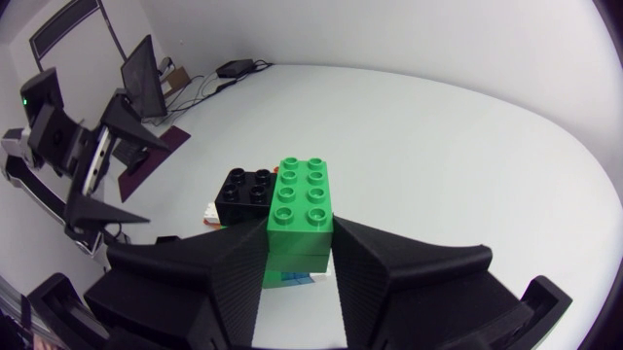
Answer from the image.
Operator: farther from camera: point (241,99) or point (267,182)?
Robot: point (241,99)
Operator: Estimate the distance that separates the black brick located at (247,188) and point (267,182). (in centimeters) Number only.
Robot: 1
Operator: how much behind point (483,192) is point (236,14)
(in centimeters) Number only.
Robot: 62
